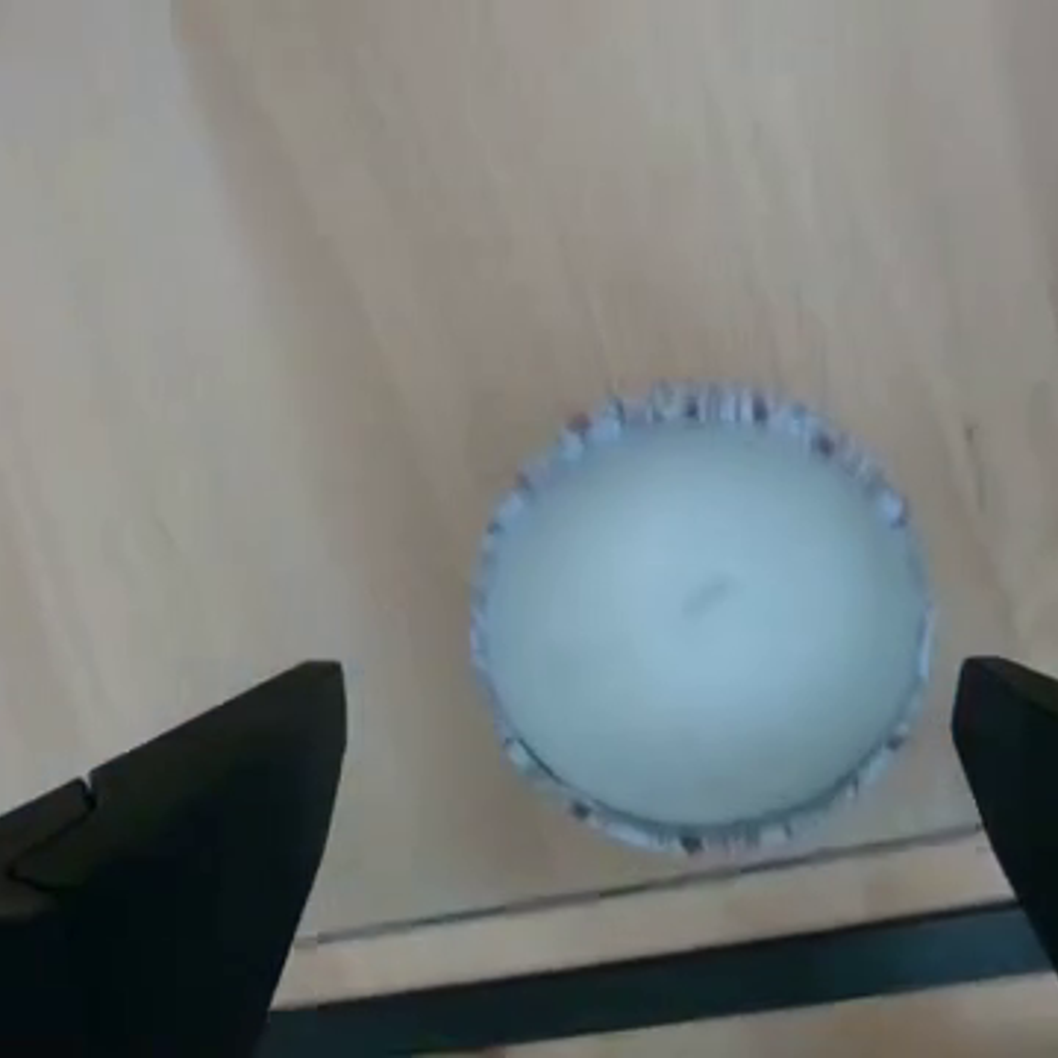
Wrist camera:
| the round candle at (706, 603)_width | 2 in |
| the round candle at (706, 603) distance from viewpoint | 5 in |
